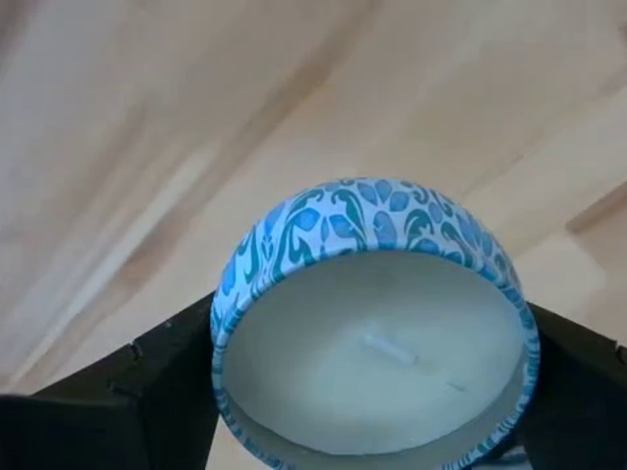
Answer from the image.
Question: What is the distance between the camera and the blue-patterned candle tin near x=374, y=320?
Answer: 8.6 centimetres

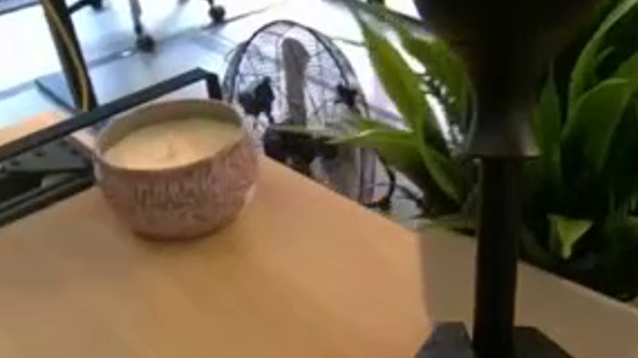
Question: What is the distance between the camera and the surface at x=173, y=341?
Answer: 24.8 centimetres

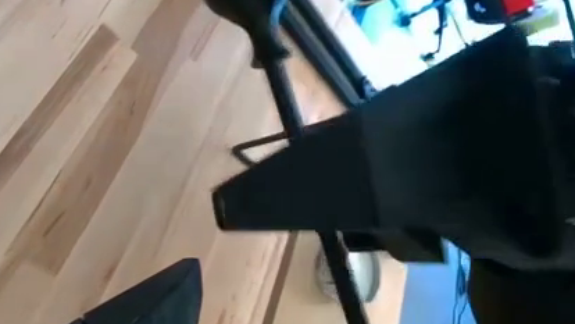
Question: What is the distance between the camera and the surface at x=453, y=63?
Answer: 11.6 centimetres

